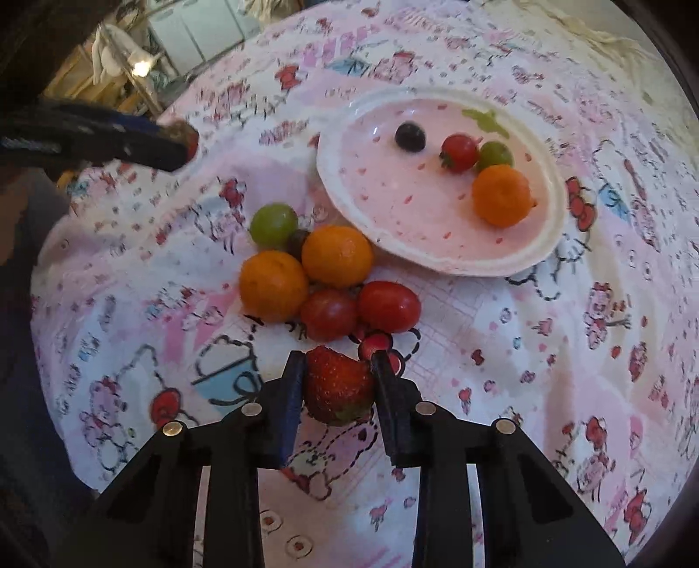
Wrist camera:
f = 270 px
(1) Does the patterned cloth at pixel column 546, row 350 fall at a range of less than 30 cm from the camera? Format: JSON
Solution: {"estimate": true}
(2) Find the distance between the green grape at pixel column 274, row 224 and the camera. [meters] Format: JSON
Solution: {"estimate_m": 0.169}
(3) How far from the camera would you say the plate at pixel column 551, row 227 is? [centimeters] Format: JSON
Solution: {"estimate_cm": 14.2}
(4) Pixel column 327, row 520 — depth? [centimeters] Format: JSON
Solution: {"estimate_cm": 10.6}
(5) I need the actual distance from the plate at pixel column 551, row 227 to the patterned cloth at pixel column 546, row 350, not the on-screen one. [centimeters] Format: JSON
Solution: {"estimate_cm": 8.5}
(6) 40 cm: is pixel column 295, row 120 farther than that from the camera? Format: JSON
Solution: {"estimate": false}
